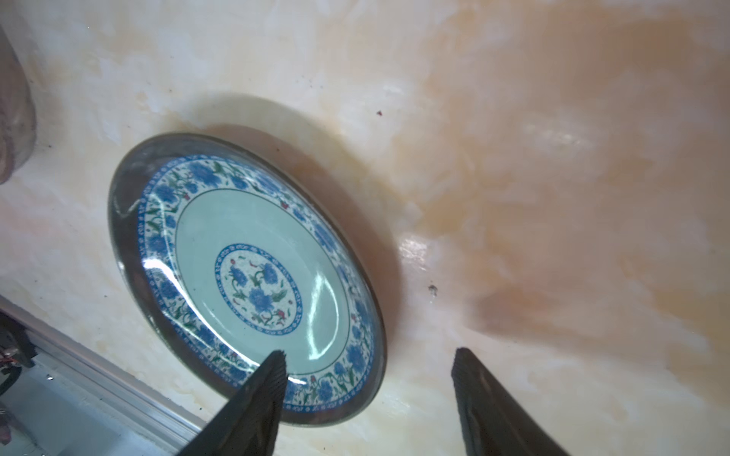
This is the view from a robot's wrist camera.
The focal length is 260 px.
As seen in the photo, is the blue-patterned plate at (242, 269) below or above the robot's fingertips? above
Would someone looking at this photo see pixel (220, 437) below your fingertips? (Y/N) Y
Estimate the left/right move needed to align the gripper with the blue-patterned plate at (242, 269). 6.4 centimetres to the left
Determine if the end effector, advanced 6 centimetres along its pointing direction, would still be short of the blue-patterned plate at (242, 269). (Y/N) N
